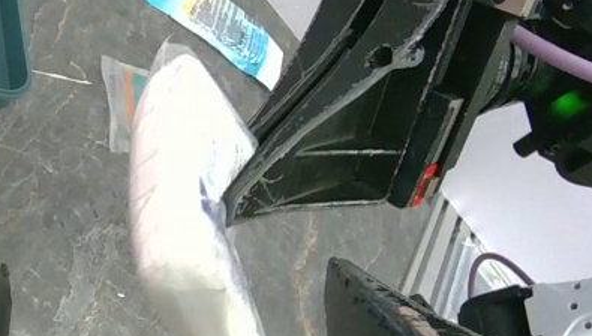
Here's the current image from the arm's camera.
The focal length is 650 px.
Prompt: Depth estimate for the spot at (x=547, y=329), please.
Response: 561 mm

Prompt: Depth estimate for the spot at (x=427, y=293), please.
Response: 782 mm

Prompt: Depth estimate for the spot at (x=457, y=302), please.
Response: 821 mm

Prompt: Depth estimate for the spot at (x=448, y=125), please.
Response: 261 mm

